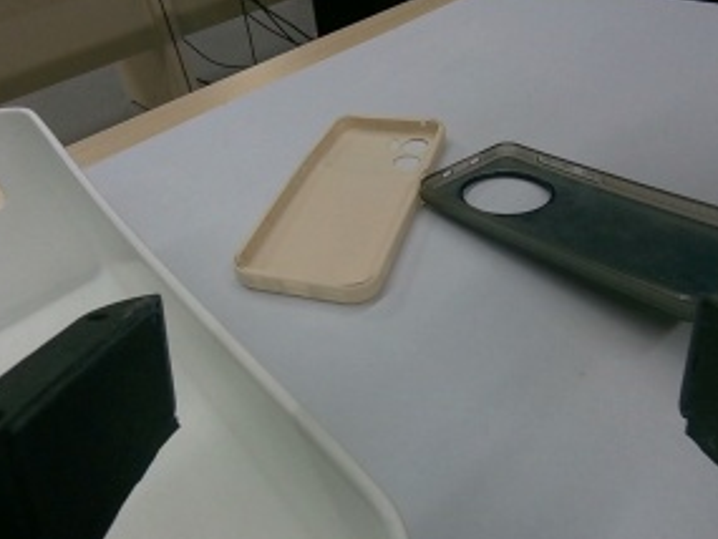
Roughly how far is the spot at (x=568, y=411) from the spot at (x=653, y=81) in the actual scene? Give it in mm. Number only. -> 308
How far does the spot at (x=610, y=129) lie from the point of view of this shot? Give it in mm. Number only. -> 364
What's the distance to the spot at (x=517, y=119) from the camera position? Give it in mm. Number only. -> 387
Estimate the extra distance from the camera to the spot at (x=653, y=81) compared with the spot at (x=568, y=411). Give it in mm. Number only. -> 190
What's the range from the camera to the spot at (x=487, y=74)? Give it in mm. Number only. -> 441
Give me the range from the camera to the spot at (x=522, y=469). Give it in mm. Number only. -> 196
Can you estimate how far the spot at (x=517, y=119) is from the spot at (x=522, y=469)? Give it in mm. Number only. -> 269
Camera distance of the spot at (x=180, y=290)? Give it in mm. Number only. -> 148
